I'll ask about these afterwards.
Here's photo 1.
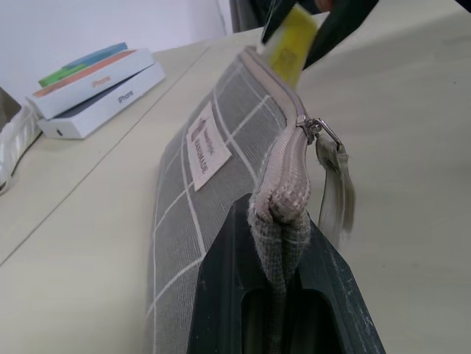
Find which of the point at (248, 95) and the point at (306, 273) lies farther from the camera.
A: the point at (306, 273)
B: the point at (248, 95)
B
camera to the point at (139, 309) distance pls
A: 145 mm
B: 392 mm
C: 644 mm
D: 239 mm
A
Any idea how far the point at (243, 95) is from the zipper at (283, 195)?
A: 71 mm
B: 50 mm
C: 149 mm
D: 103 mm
D
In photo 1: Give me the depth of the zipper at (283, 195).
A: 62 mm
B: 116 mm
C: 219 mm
A
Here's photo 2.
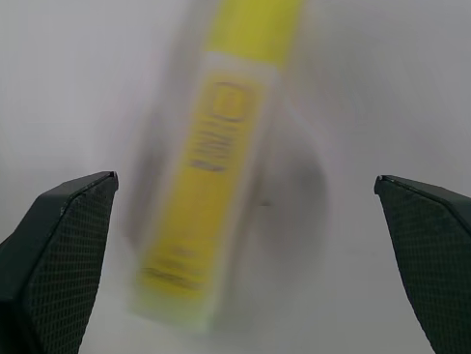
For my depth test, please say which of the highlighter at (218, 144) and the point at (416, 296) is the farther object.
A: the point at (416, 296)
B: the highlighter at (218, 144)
B
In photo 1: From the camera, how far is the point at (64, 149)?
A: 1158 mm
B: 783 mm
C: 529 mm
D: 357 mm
D
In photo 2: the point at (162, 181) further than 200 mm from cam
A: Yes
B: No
B
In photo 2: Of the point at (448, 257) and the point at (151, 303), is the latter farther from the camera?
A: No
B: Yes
B
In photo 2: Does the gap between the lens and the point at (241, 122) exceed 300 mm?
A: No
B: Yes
A
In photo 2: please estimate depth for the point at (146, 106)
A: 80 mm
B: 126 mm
B
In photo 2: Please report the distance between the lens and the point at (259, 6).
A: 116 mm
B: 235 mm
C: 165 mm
A
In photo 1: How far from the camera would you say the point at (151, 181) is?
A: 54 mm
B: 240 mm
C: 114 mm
B
